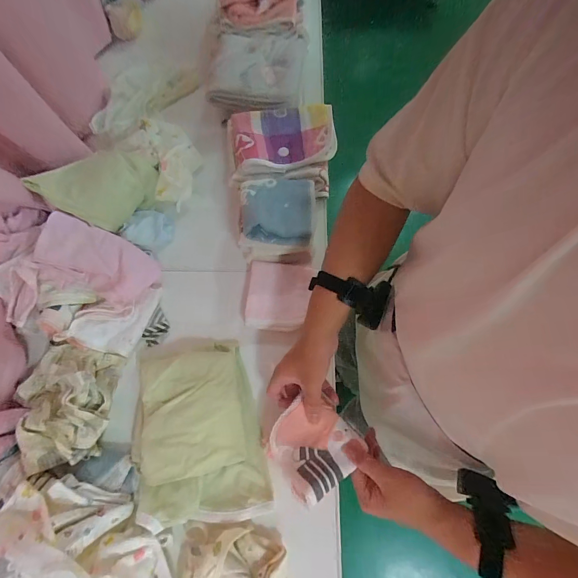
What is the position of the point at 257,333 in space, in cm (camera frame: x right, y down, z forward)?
(-5.6, 7.9, 55.6)

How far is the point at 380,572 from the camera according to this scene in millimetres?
1201

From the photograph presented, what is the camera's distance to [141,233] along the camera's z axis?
616 millimetres

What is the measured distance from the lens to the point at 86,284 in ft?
1.77

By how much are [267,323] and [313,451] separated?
0.21 m

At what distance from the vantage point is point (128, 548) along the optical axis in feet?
1.41

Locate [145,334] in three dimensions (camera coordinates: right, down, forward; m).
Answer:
(-0.256, 0.081, 0.562)

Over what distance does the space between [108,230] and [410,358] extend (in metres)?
0.55

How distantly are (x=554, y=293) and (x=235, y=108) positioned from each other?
704mm

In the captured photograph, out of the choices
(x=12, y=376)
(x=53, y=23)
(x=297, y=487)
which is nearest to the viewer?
(x=297, y=487)

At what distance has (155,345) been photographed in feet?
1.82

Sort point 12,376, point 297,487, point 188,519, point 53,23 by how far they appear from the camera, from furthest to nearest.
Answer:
1. point 53,23
2. point 12,376
3. point 188,519
4. point 297,487

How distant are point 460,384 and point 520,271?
0.446ft

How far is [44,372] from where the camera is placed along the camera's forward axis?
20.27 inches

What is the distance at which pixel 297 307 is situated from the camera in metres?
0.55

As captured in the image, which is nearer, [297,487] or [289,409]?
[297,487]

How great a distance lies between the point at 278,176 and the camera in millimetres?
618

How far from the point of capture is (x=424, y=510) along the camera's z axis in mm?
375

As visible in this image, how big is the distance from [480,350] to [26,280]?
2.081 ft

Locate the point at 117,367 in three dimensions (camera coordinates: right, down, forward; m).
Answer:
(-0.297, 0.136, 0.544)

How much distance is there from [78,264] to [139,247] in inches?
4.16

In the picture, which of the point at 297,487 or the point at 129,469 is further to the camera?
the point at 129,469

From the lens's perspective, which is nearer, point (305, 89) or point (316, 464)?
point (316, 464)
